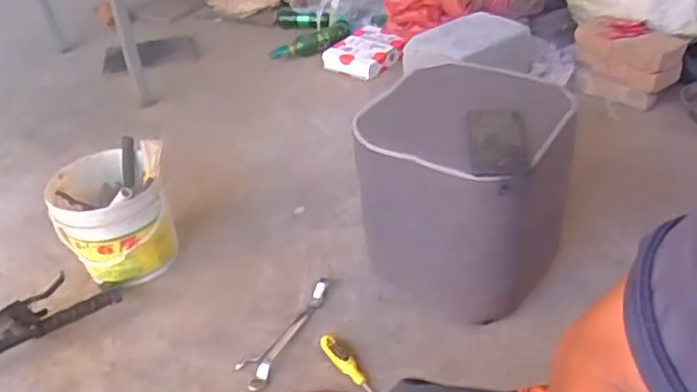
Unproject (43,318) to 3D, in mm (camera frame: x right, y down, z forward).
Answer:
(-520, 208, 1070)

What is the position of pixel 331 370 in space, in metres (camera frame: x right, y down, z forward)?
(-0.028, 0.281, 1.008)

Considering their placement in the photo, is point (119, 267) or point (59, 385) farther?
point (119, 267)

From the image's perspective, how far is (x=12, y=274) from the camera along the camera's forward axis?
1.269 metres

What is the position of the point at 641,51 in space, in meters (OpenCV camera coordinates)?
(0.660, -0.325, 1.403)

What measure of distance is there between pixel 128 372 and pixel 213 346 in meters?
0.142

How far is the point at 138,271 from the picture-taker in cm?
118.3

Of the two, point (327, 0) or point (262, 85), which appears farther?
point (327, 0)

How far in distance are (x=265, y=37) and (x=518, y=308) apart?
130.2 centimetres

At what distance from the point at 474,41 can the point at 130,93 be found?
3.100ft

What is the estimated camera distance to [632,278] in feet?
1.019

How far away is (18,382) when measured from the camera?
3.513 ft

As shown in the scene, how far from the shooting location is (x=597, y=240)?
1.166 m

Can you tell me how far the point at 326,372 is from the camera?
100.7 centimetres

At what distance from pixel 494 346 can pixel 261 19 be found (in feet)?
4.726

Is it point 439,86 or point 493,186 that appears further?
point 439,86

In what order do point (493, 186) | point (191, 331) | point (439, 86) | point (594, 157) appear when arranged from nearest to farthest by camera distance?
point (493, 186) < point (439, 86) < point (191, 331) < point (594, 157)

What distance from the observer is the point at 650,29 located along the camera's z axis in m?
1.386

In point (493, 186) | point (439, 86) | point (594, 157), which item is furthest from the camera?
point (594, 157)

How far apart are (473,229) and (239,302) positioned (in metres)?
0.456

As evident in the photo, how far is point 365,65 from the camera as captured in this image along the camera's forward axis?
1774 mm

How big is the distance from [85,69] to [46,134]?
0.872 ft

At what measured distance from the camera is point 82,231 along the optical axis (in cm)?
108.3
